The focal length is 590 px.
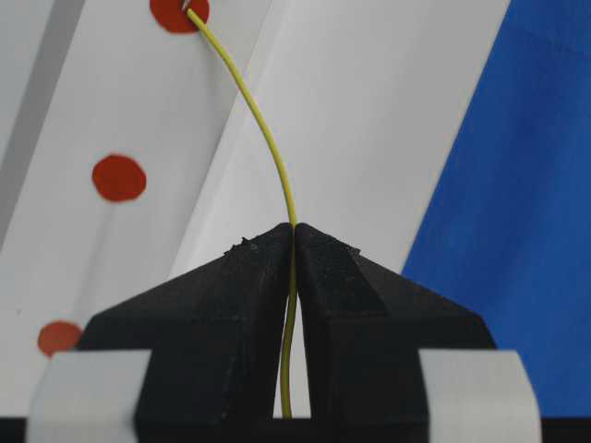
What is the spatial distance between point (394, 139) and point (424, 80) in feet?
0.08

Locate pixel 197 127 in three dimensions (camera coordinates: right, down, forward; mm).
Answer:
(-29, -29, 191)

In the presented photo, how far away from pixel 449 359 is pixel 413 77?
0.548 feet

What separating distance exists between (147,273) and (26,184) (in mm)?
48

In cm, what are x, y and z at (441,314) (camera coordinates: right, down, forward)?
(2.1, 1.3, 7.8)

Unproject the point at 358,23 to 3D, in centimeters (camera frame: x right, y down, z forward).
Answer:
(2.7, -7.1, 21.3)

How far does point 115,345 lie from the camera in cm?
7.1

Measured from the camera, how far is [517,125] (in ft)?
0.76

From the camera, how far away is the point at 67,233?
192mm

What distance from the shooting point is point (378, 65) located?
216 mm

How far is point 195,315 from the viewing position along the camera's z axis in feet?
0.26

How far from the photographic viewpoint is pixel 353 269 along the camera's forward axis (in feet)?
0.36

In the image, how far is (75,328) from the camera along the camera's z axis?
19.9cm

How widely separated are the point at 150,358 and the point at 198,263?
0.15 m

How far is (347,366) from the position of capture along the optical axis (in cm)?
6.9

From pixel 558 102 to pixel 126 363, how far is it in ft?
0.71

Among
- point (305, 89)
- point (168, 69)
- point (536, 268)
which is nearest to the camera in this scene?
point (168, 69)

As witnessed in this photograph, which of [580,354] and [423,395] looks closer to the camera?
[423,395]

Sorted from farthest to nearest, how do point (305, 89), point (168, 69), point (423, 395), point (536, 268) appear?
1. point (536, 268)
2. point (305, 89)
3. point (168, 69)
4. point (423, 395)

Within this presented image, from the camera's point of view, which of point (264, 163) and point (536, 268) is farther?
point (536, 268)

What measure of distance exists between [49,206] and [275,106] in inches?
3.36

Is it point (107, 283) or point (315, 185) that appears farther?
point (315, 185)

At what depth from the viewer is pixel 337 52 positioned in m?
0.21
